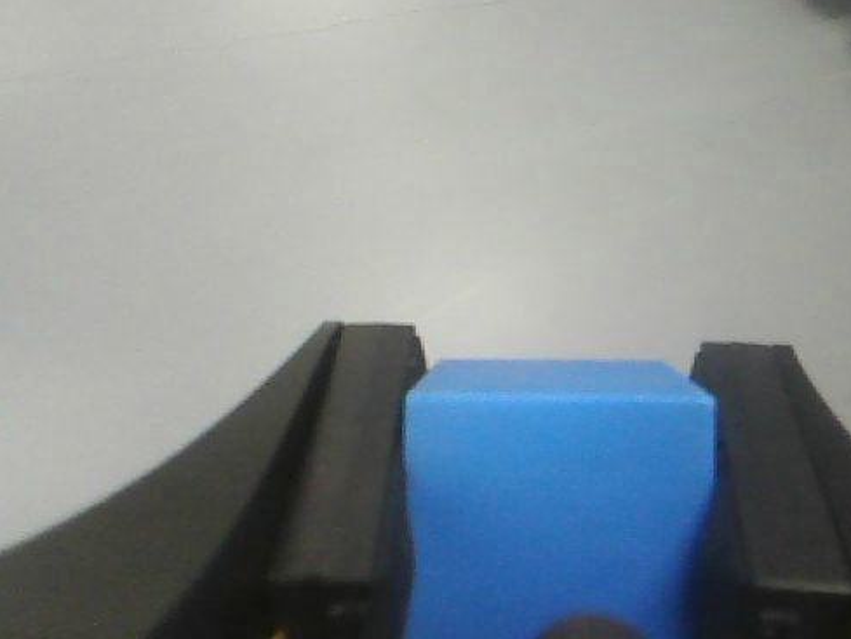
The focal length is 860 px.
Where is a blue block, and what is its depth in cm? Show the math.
Location: (562, 476)
Edge pixels: (410, 513), (705, 515)
Size in pixels = √((705 - 410)² + (515 - 513)²) = 295 px
Actual size ≈ 3.3 cm
Distance = focal length · actual size / size in pixels = 860 · 3.3 / 295 = 9.6 cm
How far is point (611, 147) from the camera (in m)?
1.488
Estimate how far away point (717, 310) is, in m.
1.281
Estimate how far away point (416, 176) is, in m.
1.453
